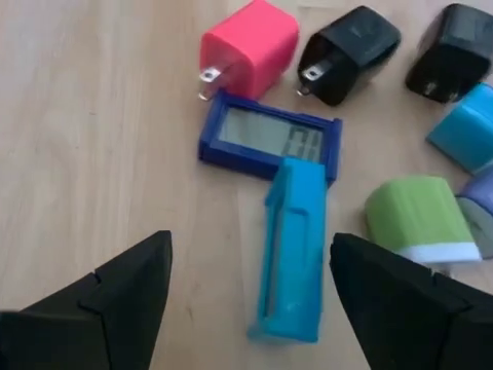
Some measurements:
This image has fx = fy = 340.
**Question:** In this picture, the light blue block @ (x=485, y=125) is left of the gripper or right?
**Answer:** right

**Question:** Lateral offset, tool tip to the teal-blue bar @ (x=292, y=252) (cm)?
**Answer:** right by 1.4 centimetres

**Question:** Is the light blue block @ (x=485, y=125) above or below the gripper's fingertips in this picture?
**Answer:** above

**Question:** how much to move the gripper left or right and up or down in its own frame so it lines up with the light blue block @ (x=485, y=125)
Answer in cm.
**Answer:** right by 10.8 centimetres, up by 3.0 centimetres

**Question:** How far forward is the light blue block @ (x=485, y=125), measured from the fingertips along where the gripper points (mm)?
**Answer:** 53 millimetres

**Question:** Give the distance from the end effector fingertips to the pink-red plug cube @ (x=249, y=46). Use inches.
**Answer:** 3.6 inches

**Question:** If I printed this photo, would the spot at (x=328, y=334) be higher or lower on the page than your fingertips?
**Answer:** lower

